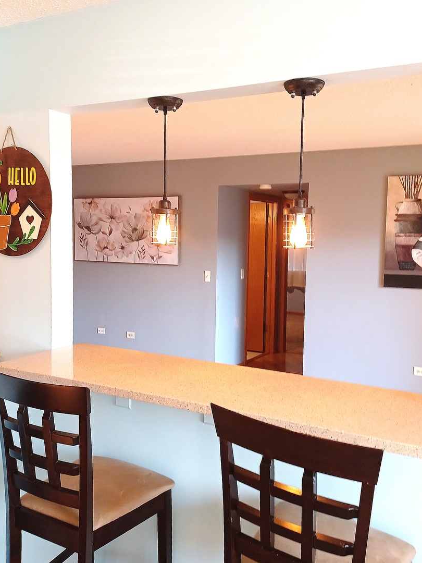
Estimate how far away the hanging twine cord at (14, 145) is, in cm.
225.9
